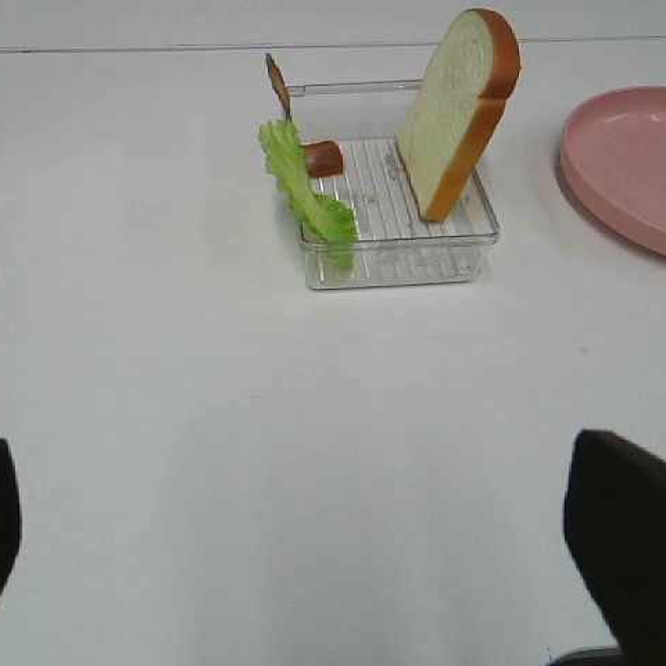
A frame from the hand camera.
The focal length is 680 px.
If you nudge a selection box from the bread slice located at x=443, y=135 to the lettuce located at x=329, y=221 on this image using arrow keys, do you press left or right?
left

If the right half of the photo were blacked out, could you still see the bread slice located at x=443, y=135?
no

